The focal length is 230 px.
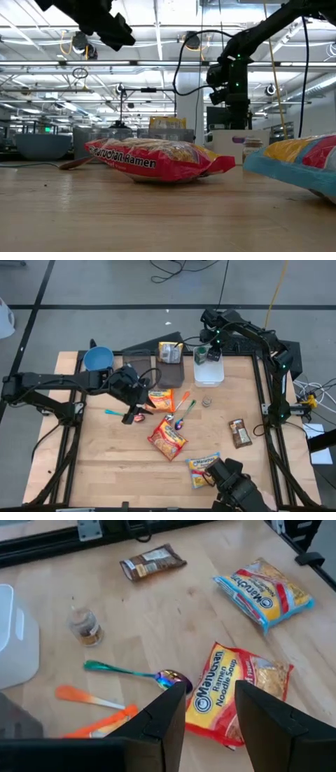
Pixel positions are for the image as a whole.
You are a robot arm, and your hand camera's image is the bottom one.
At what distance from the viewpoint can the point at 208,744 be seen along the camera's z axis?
0.927 feet

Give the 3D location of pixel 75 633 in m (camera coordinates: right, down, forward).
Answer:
(-0.139, -0.020, 0.357)

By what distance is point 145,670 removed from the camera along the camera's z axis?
351 millimetres

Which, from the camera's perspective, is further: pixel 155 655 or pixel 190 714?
pixel 155 655

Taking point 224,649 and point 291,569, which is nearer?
point 224,649

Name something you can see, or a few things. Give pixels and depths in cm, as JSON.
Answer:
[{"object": "red Maruchan ramen pack", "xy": [220, 684], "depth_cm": 28.1}]

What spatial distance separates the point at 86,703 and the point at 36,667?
10.6 cm

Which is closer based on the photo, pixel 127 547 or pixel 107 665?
pixel 107 665

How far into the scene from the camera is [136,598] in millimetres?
436

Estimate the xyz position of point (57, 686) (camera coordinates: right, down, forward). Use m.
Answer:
(-0.163, 0.061, 0.351)

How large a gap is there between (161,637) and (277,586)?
210 mm

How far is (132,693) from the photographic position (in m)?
0.331

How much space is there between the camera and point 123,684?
342mm

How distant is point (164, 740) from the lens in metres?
0.060

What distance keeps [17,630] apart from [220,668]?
0.284m

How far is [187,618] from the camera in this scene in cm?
39.8

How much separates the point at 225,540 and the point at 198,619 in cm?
24.6

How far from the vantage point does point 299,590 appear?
1.193 feet
